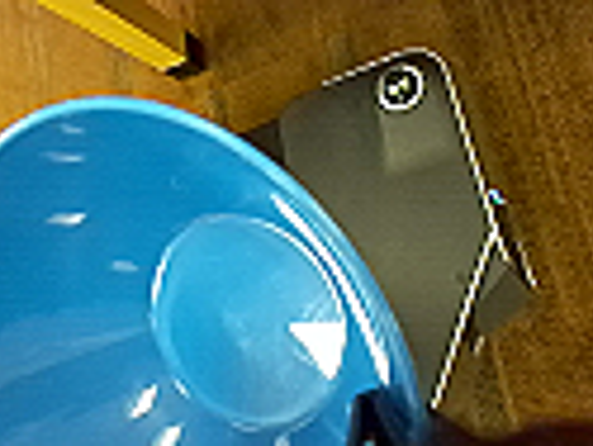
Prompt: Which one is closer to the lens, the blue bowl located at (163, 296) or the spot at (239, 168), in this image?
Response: the spot at (239, 168)

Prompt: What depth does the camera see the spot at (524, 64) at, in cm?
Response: roughly 69.5 cm

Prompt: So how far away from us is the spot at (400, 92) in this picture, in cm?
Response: roughly 49.9 cm

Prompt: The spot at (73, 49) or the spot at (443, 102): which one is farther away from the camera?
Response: the spot at (73, 49)

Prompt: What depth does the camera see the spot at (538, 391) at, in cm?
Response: roughly 68.4 cm

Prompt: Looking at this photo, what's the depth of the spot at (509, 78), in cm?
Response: roughly 70.5 cm

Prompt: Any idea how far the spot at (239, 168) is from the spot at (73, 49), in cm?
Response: roughly 131.6 cm

